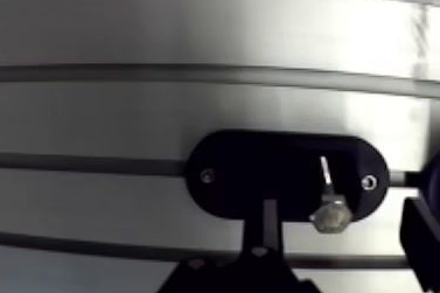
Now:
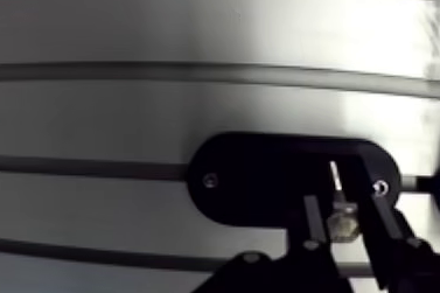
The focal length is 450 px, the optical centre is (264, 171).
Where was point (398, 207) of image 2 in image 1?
[386, 201]
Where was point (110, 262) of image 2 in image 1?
[112, 254]
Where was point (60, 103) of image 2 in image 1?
[65, 103]
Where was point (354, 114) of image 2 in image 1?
[344, 113]
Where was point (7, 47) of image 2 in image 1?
[15, 50]
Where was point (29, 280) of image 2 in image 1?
[35, 273]
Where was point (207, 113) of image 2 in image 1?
[204, 112]
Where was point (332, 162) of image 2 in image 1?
[322, 158]
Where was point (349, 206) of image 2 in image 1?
[337, 198]
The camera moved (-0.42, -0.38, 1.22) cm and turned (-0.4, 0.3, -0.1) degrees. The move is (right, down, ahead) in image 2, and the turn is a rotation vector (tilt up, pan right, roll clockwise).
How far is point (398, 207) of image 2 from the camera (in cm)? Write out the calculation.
Match in image 1: (386, 201)
Lens distortion: too large to triangulate
Estimated depth ≈ 22.8 cm
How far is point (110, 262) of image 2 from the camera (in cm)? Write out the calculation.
Match in image 1: (112, 254)
Lens distortion: too large to triangulate
Estimated depth ≈ 23.4 cm
